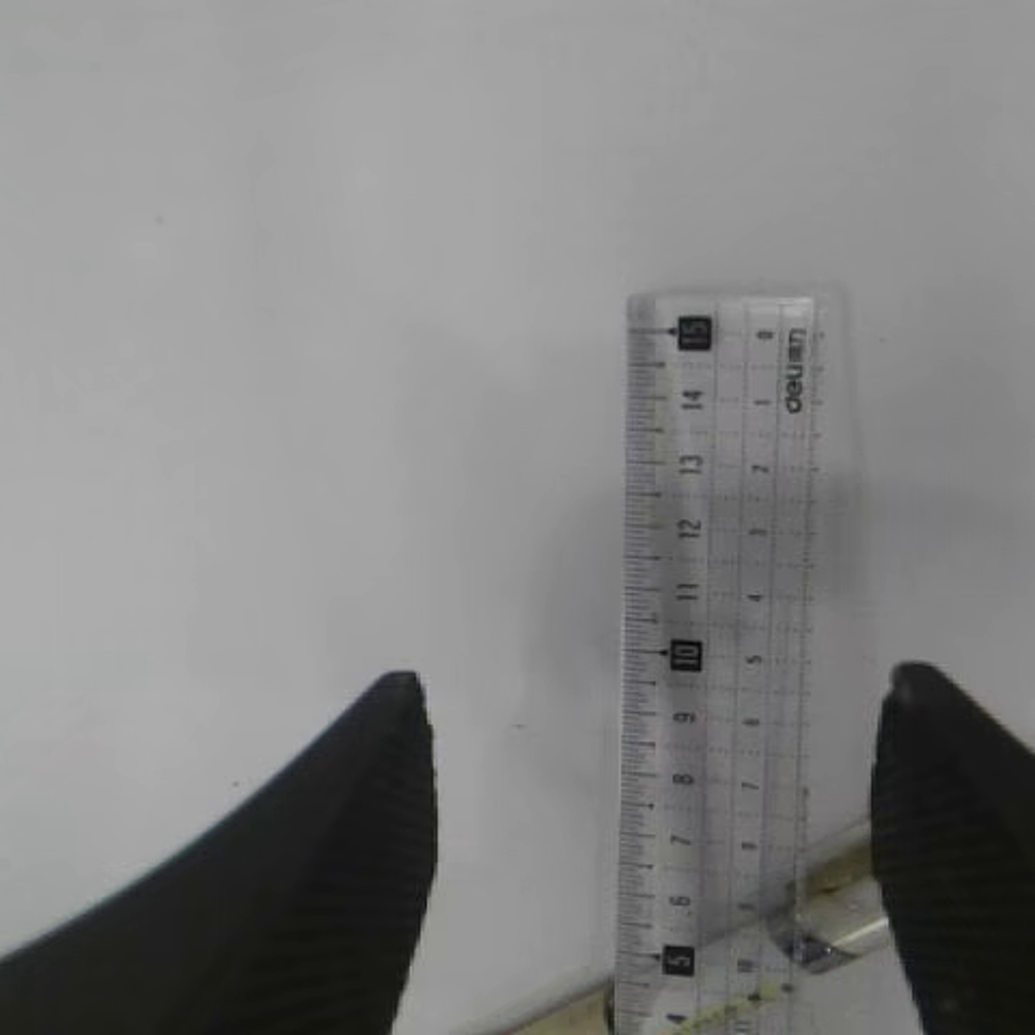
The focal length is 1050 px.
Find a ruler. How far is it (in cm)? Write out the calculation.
Location: (725, 367)
Edges: (623, 663), (806, 667)
Size in the image = √((806 - 623)² + (667 - 663)²) = 183 px
Actual size ≈ 2.9 cm
Distance = focal length × actual size / size in the image = 1050 × 2.9 / 183 = 16.6 cm
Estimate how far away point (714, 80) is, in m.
0.152
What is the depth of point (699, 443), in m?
0.163
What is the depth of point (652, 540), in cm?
16.7
